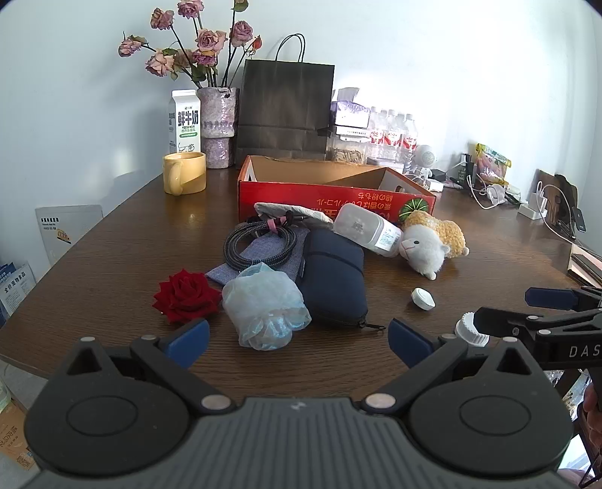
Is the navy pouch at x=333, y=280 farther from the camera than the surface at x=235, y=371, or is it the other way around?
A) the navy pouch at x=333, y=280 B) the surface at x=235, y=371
A
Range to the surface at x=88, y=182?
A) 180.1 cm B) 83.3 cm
B
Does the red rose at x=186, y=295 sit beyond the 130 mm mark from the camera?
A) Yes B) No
A
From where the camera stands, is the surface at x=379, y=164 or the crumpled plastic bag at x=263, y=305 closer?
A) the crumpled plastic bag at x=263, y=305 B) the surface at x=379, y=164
A
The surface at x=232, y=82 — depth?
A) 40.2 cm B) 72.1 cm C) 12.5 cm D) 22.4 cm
B
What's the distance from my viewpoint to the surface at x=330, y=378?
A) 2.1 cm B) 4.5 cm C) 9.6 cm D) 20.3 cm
D
